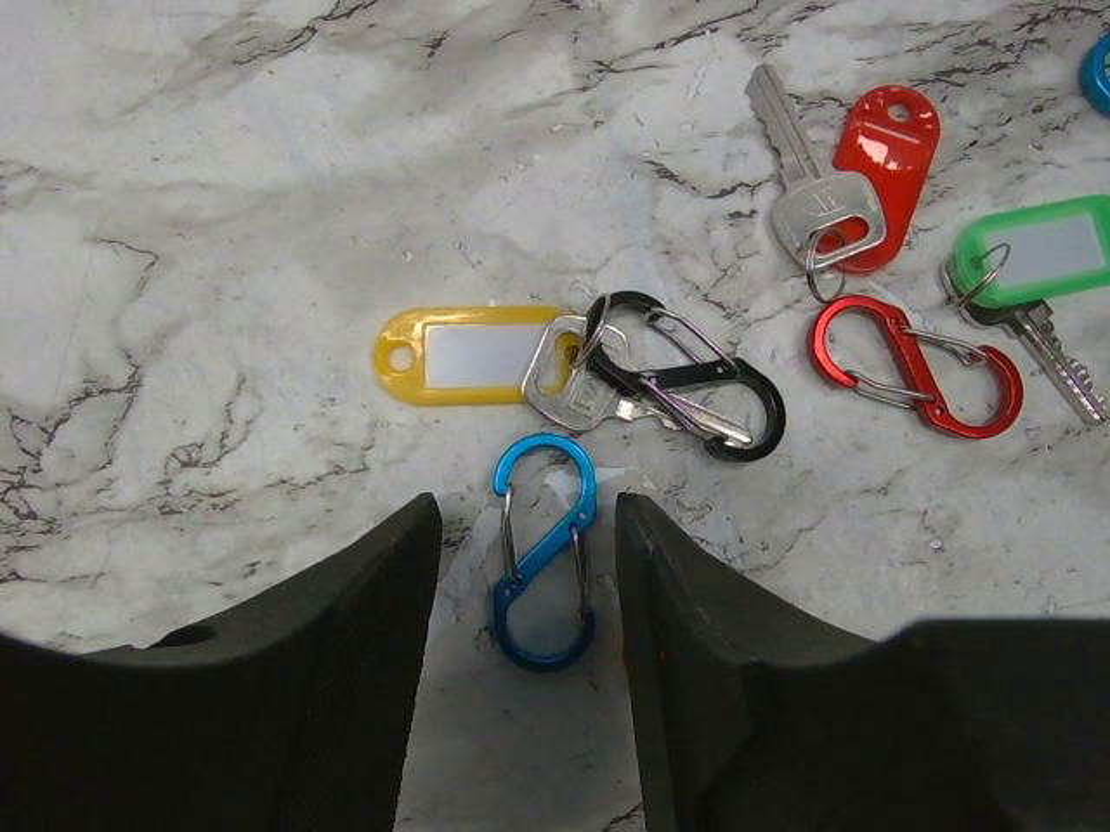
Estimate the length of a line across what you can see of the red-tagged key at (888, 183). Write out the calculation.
True size: about 2.2 cm
Endpoints: (833, 165), (920, 194)
Size in the image = sqrt((920 - 833)^2 + (194 - 165)^2) = 92 px
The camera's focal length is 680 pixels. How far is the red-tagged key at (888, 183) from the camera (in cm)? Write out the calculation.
Distance = focal length * true size / size in the image = 680 * 2.2 / 92 = 16.3 cm
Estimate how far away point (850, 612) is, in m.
0.154
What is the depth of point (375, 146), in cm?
16.1
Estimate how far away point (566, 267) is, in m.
0.159
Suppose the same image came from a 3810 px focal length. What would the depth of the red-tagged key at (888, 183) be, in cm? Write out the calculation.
Distance = focal length * true size / size in the image = 3810 * 2.2 / 92 = 91.1 cm
